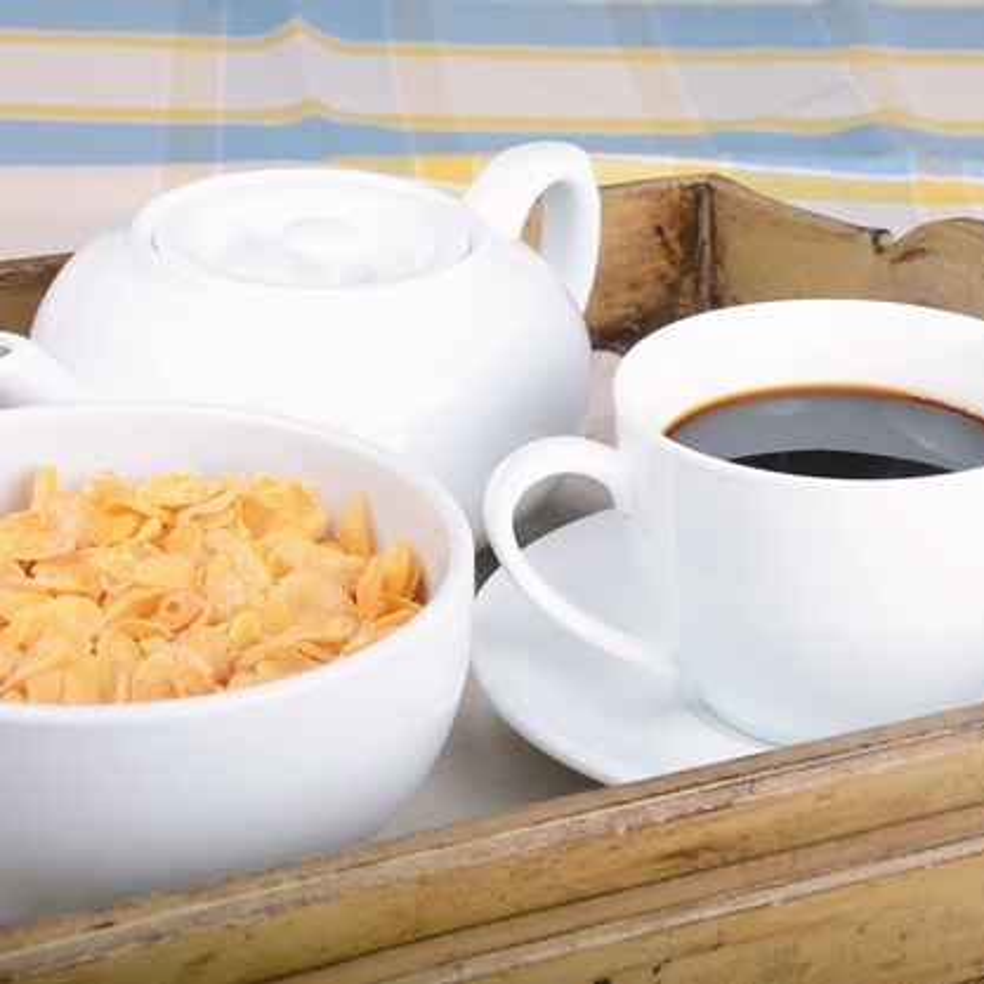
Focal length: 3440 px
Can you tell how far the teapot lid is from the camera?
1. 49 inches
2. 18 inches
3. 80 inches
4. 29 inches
4
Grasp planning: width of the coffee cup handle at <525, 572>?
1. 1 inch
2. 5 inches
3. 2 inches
1
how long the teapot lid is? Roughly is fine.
3 inches.
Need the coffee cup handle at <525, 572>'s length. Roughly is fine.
2 inches.
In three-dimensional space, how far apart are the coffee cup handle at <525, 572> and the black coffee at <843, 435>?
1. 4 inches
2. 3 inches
2
